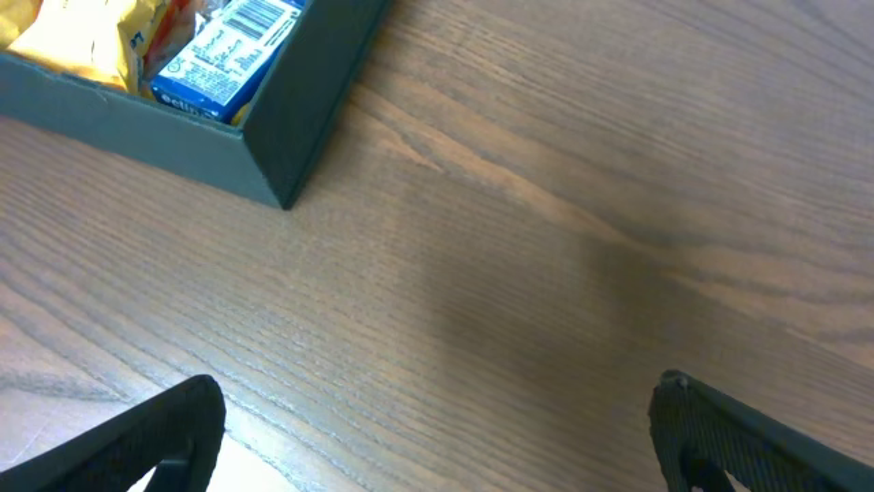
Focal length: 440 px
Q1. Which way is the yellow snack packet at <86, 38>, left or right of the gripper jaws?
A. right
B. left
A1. B

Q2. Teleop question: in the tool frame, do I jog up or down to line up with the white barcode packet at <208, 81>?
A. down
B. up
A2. B

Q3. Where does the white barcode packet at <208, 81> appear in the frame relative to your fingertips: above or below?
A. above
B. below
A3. A

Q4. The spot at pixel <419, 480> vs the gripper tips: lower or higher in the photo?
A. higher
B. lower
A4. B

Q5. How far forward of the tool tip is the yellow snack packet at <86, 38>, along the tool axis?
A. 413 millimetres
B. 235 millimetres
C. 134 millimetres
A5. C

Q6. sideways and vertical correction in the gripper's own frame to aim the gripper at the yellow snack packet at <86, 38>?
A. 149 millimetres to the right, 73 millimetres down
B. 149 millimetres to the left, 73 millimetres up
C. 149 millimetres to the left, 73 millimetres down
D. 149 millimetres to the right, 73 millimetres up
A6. B

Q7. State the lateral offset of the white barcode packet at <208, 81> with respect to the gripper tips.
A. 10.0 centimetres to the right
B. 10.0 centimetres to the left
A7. B

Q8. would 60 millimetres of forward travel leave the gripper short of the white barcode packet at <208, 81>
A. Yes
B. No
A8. A

